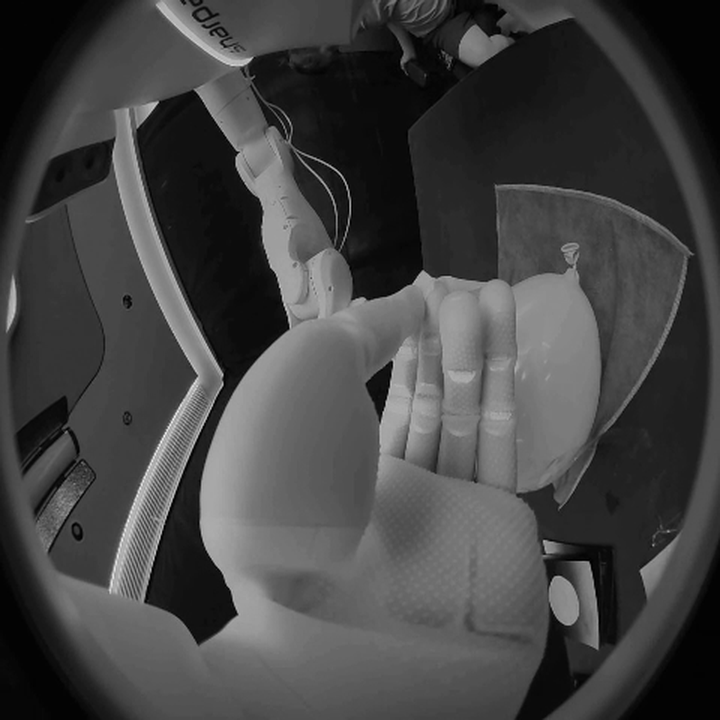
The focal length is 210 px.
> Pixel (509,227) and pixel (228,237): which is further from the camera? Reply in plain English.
Probably pixel (228,237).
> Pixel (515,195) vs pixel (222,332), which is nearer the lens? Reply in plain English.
I'd say pixel (515,195).
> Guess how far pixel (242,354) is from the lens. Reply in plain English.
58.1 in, roughly.
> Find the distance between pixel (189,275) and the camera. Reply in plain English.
Approximately 44.5 in.
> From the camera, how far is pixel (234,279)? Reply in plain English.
Roughly 46.0 in from the viewpoint.
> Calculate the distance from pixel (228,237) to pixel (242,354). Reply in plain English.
Approximately 29.2 in.
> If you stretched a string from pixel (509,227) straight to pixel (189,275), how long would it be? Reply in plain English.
Close to 69.7 in.
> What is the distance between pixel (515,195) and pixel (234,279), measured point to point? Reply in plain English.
Just about 57.5 in.
